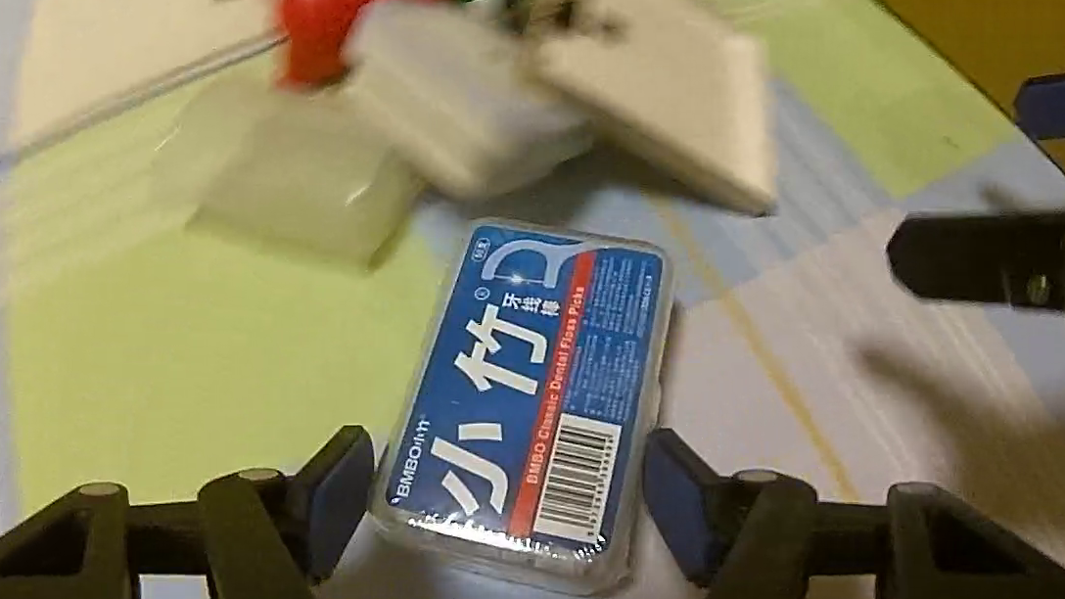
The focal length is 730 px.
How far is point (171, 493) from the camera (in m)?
0.180
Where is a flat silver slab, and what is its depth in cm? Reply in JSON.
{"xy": [685, 102], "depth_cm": 21.8}
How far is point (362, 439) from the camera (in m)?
0.140
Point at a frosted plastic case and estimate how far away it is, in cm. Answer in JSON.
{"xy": [296, 190], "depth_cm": 21.8}
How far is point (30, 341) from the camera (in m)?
0.208
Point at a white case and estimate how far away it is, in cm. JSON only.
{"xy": [452, 102], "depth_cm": 18.4}
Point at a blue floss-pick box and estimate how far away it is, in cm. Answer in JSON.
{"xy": [530, 386], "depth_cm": 15.5}
